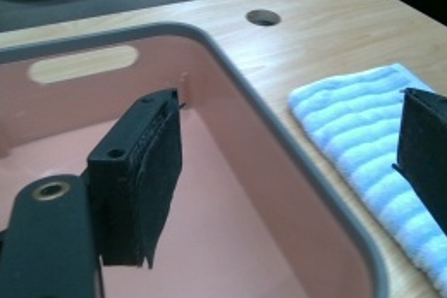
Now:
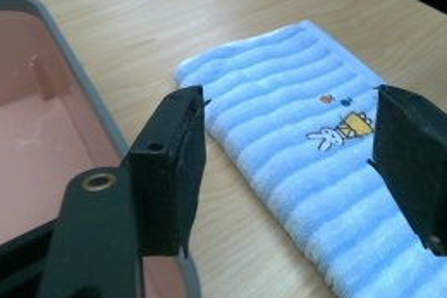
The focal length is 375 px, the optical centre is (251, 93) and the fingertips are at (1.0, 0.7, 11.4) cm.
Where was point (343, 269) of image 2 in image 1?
out of view
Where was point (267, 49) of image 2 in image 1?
[366, 85]
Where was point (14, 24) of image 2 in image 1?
[180, 46]
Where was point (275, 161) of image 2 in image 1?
[386, 181]
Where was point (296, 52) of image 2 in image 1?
[391, 90]
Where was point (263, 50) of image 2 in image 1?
[363, 86]
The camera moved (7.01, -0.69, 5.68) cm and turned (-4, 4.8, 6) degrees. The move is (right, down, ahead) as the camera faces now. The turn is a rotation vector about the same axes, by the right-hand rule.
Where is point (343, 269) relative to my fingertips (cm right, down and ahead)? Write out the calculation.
In image 1: out of view, so can't triangulate
Estimated depth ≈ 20.3 cm
Right of the camera = (x − centre x) × depth ÷ focal length = (343 − 251) × 20.3 ÷ 375 = 5.0 cm
Down from the camera = (y − centre y) × depth ÷ focal length = (269 − 93) × 20.3 ÷ 375 = 9.5 cm
Offset = (right, down, depth) − fingertips = (5.0, 9.5, 20.3) − (1.0, 0.7, 11.4) = (4.0, 8.8, 8.9) cm
Between the fingers? no
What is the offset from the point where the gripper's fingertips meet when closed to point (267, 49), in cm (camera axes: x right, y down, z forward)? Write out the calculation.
In image 1: (366, 85)
Lens distortion: small
Without the rotation = (366, 85) rotated by (4, -4.8, -6) degrees = (330, 49)
Shift in x = 330 − 267 = 63 px
Pixels from centre = 330 − 251 = 79 px
Depth = (focal length × move right − pixels from centre × move ahead) ÷ shift = (375 × 7.01 − 79 × 5.68) ÷ 63 = (2628.75 − 448.72) ÷ 63 = 2180.03 ÷ 63 = 34.6 cm
Right of the camera = (x − centre x) × depth ÷ focal length = (267 − 251) × 34.6 ÷ 375 = 1.5 cm
Down from the camera = (y − centre y) × depth ÷ focal length = (49 − 93) × 34.6 ÷ 375 = -4.1 cm
Offset = (right, down, depth) − fingertips = (1.5, -4.1, 34.6) − (1.0, 0.7, 11.4) = (0.5, -4.8, 23.2) cm
Between the fingers? no
